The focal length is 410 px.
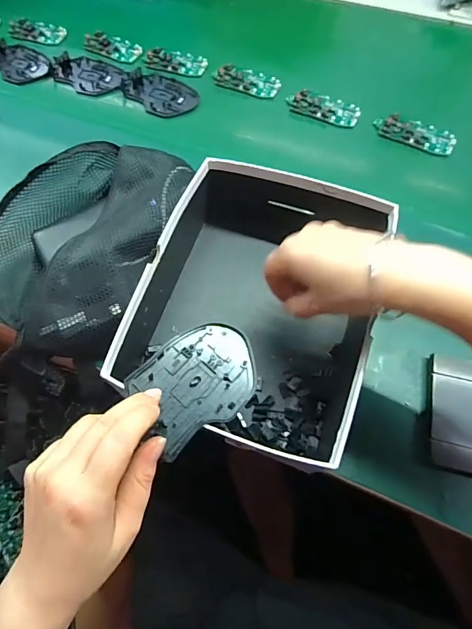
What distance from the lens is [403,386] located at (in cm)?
41.7

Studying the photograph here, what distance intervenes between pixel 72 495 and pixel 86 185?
330 millimetres

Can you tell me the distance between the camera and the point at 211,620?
444mm

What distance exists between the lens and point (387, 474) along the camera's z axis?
405mm

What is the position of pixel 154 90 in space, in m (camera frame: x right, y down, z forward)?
(-0.119, -0.324, 0.562)

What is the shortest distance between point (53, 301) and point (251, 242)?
0.228 m

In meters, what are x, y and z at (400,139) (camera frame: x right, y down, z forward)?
(0.205, -0.224, 0.540)

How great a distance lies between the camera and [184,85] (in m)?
0.569

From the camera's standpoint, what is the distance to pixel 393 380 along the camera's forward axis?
0.417 metres

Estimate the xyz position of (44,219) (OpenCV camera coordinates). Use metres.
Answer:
(-0.216, -0.107, 0.429)

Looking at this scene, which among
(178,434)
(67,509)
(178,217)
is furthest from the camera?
(178,217)

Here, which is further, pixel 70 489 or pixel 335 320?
pixel 335 320

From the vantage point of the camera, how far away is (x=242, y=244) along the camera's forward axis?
1.550 ft

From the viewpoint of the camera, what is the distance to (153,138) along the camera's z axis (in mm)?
526

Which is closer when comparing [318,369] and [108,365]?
[108,365]

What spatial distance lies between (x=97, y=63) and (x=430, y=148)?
1.594 feet

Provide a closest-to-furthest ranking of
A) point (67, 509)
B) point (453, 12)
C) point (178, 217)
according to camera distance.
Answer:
point (67, 509) → point (178, 217) → point (453, 12)

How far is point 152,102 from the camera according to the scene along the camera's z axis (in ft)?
1.810

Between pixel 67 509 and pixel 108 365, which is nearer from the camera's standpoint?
pixel 67 509

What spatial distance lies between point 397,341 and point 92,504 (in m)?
0.320

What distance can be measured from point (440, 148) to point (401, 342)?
27.6 cm

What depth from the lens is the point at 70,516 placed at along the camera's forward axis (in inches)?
8.74

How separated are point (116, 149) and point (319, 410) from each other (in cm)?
34.6
